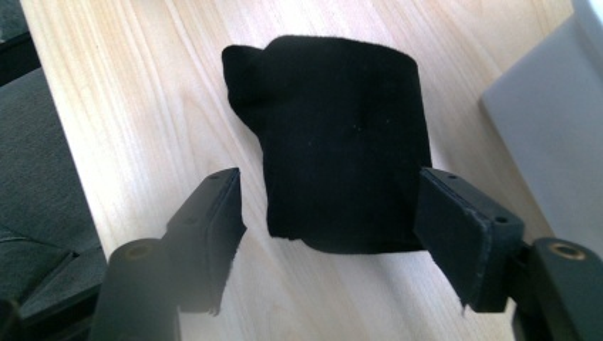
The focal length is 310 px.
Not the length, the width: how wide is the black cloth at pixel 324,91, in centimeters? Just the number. 8.0
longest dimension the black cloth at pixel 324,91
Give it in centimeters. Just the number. 11.3
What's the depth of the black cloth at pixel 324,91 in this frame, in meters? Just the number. 0.156
